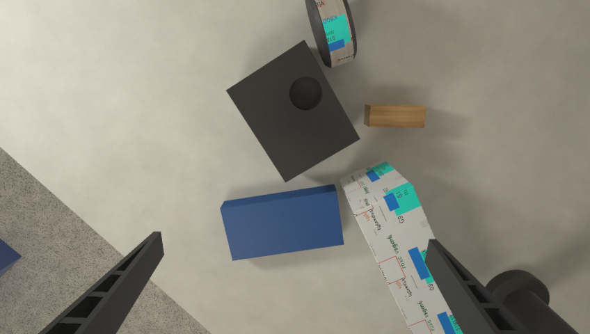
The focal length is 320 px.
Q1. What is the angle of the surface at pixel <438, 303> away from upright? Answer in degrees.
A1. 90 degrees

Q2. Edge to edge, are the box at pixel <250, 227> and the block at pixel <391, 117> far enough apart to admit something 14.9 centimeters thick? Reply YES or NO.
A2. NO

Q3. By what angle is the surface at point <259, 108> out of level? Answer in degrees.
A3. 0 degrees

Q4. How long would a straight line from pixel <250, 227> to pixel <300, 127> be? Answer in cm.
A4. 16.0 centimeters

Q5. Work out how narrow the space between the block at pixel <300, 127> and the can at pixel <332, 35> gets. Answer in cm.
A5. 0.8 centimeters

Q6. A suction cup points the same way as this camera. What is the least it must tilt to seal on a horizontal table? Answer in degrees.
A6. 15 degrees

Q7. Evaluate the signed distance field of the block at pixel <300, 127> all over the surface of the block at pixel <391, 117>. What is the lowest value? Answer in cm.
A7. 1.8 centimeters

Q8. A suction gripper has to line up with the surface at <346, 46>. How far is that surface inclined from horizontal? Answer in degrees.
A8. 40 degrees

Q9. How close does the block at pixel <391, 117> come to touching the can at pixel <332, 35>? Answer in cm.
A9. 5.8 centimeters

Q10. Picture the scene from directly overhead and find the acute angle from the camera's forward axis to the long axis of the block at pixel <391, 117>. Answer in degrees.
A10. 90 degrees

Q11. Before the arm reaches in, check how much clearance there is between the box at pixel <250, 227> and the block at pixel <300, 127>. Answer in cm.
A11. 3.3 centimeters

